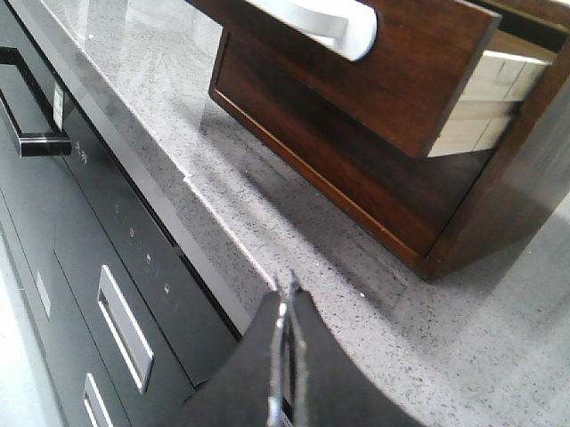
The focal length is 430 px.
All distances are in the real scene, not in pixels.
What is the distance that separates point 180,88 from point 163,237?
19.7 centimetres

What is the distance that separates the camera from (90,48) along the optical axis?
538mm

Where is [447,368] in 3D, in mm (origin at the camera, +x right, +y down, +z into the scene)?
(99, 103, 274)

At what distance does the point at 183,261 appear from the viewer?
1.308 ft

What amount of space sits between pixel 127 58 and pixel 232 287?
0.370 meters

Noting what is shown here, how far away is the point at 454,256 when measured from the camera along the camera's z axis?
0.350 m

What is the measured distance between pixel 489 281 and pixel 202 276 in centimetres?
24.6

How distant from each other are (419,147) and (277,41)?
0.439 feet

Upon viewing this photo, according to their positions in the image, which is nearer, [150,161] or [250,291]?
[250,291]

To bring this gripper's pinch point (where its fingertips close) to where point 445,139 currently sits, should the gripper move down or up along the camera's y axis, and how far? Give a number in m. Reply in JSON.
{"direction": "up", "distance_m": 0.068}

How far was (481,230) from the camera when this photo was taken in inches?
13.84

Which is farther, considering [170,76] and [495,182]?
[170,76]

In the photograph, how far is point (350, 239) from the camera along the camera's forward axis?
36.8 centimetres

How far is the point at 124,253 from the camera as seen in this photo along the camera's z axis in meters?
0.522

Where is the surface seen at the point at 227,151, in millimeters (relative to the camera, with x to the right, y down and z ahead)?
(-60, -52, 430)

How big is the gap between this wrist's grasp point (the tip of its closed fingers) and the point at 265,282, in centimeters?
18.1

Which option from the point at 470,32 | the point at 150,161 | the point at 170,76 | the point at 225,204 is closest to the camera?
the point at 470,32

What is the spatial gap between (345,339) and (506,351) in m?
0.123

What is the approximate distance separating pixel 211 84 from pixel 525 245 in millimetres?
398

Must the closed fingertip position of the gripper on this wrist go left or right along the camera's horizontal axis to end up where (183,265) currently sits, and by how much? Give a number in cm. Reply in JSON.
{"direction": "left", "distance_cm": 9.6}

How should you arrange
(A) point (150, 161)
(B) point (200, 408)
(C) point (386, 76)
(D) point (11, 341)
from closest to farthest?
(B) point (200, 408), (C) point (386, 76), (A) point (150, 161), (D) point (11, 341)

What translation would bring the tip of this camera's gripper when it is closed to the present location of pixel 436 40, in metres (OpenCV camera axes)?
(0.074, -0.114, 0.104)

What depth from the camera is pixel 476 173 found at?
305mm

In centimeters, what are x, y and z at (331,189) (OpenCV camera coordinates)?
(4.0, -1.3, 40.5)

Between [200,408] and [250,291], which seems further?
[250,291]

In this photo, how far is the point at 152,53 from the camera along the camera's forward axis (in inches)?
23.42

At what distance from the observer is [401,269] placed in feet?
1.155
